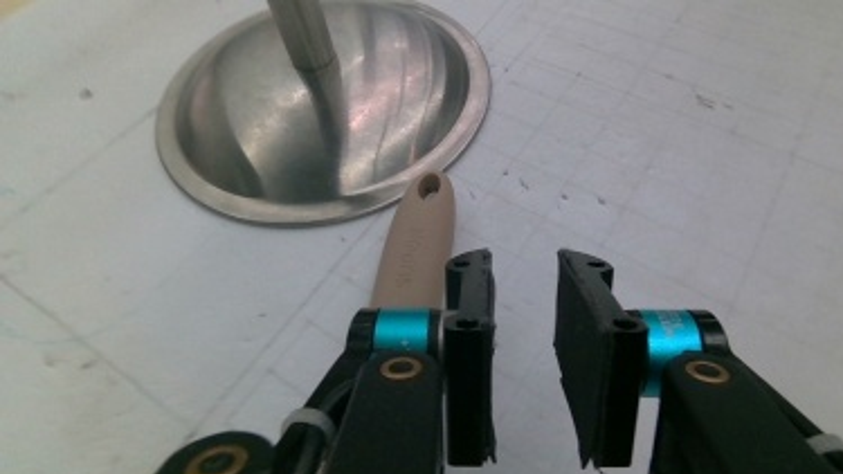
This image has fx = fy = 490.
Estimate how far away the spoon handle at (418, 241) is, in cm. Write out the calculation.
Actual span: about 2.3 cm
Edges: (387, 236), (454, 248)
Span in the image = sqrt((454 - 387)^2 + (248 - 236)^2) = 68 px
Depth = focal length * actual span / span in the image = 490 * 2.3 / 68 = 16.6 cm
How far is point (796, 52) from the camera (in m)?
0.23
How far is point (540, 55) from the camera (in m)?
0.23
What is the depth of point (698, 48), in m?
0.23
